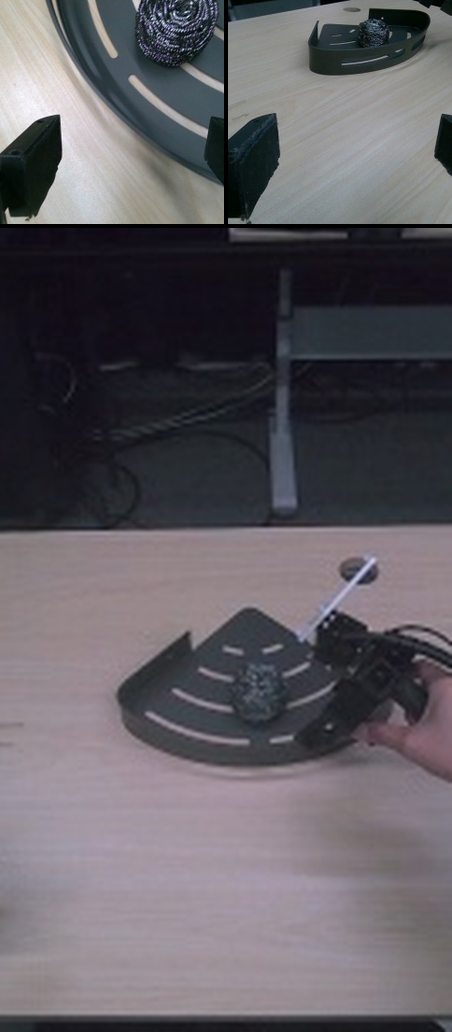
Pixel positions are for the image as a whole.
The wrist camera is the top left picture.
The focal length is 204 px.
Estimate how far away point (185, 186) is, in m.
0.164
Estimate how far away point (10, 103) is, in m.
0.192
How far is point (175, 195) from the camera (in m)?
0.165
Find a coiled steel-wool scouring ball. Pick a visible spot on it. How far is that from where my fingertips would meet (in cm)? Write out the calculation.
Where the fingertips would meet: pixel (129, 123), depth ≈ 11.2 cm
Coiled steel-wool scouring ball: pixel (176, 29), depth ≈ 14.0 cm
Forward = object depth - fingertip depth = 14.0 - 11.2 = 2.8 cm
Right of the fingertips ≈ 3.5 cm
Down from the fingertips ≈ -6.3 cm
Distance = √(forward² + right² + down²) = √(2.8² + 3.5² + (-6.3)²) = 7.7 cm
